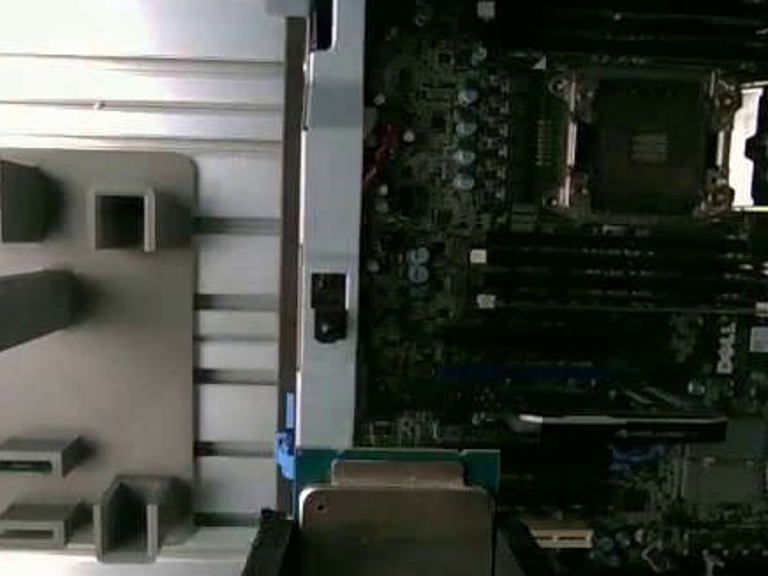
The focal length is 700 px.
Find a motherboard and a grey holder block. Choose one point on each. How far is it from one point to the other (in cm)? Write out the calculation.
Motherboard: pixel (643, 251), depth ≈ 35.1 cm
Grey holder block: pixel (141, 515), depth ≈ 36.1 cm
Offset in the image plane ≈ 29.0 cm
Depth offset = 36.1 − 35.1 = 1.0 cm
Distance = √(offset in the image plane² + depth offset²) = √(29.0² + 1.0²) = 29.0 cm
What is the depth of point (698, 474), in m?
0.36
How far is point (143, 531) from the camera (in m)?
0.35
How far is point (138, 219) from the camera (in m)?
0.35
